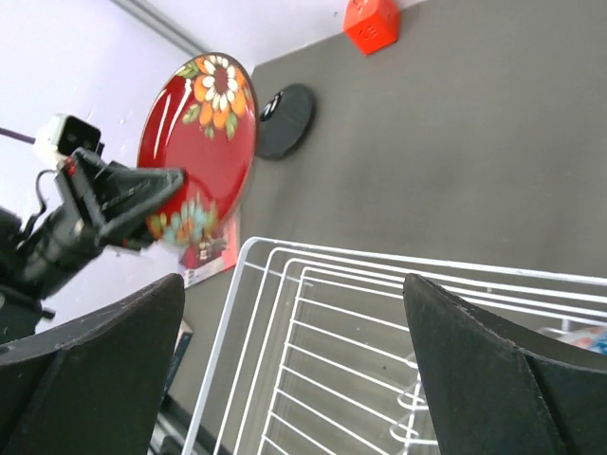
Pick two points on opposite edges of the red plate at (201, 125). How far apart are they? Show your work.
Actual span ≈ 16.0 cm
Edges: (170, 242), (224, 54)
Apparent span = sqrt((224 - 170)^2 + (242 - 54)^2) = 196 px
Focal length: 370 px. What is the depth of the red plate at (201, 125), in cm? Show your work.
Distance = focal length * actual span / apparent span = 370 * 16.0 / 196 = 30.2 cm
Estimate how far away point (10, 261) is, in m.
0.347
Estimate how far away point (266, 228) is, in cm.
62.4
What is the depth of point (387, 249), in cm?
45.0
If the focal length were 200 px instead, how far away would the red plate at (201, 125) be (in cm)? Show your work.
Distance = focal length * actual span / apparent span = 200 * 16.0 / 196 = 16.3 cm
